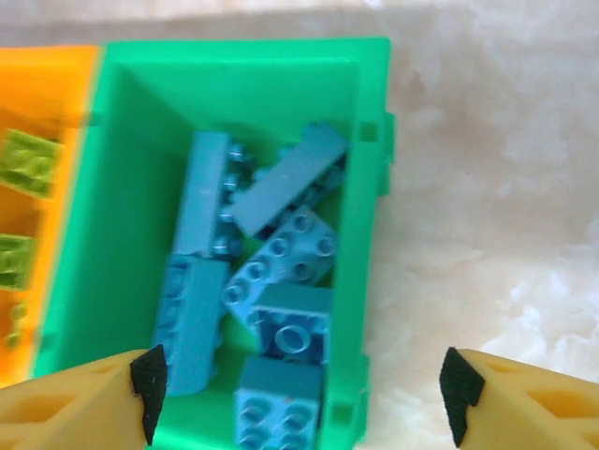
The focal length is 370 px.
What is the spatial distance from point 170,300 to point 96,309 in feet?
0.129

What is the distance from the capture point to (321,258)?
175 mm

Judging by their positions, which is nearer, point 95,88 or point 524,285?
point 95,88

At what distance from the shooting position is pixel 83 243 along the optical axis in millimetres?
143

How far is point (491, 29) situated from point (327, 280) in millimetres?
160

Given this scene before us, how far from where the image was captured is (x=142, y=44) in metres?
0.150

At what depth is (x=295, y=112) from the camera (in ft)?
0.554

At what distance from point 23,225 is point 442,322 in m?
0.263

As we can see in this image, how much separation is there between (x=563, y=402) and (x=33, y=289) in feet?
0.571

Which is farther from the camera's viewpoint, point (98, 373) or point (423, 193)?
point (423, 193)

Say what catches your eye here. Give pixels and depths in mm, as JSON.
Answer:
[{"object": "green bin", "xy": [123, 187], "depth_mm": 160}]

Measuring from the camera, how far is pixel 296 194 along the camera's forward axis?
17.1 cm

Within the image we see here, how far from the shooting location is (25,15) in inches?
11.06

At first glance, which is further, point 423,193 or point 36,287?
point 423,193

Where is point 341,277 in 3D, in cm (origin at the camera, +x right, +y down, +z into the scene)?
(1.3, 1.6, 11.7)

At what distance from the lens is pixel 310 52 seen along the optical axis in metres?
0.132

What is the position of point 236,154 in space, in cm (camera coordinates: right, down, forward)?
(-3.2, -3.8, 18.6)

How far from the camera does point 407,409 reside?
0.178 meters
